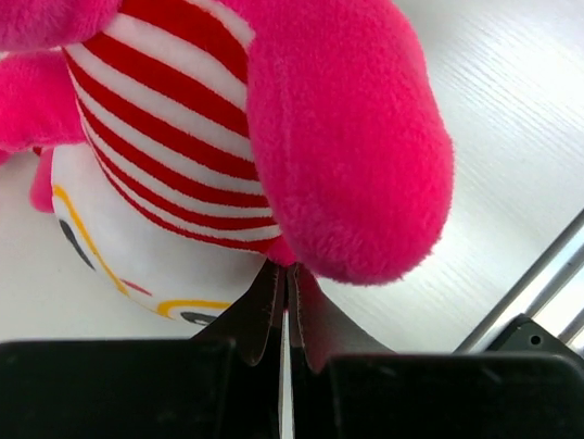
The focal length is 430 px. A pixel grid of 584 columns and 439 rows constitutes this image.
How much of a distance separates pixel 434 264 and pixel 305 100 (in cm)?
24.9

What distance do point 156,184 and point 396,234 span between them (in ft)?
0.239

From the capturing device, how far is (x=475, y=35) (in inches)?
10.91

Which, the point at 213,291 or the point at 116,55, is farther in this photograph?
the point at 213,291

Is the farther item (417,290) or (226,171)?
(417,290)

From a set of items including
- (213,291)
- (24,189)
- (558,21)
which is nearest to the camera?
(213,291)

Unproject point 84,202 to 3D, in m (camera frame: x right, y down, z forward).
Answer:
(-0.069, -0.006, 0.140)

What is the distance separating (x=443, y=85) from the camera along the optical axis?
0.925ft

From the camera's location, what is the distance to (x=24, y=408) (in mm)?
31

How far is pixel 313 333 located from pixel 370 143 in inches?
1.47

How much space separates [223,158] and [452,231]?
22.9cm

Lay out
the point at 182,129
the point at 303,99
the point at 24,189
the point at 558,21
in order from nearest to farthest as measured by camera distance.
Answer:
1. the point at 303,99
2. the point at 182,129
3. the point at 558,21
4. the point at 24,189

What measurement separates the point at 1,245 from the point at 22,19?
298 mm

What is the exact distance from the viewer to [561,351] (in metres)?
0.292

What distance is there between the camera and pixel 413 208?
6.9 cm

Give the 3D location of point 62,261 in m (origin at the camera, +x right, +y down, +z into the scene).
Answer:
(-0.172, 0.031, 0.312)

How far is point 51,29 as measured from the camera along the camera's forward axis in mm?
80

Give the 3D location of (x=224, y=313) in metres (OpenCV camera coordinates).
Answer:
(-0.015, 0.021, 0.094)

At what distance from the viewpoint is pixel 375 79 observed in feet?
0.236

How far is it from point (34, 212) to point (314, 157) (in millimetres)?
309

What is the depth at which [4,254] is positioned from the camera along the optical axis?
315mm

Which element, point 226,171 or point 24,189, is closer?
point 226,171

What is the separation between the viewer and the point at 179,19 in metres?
0.084
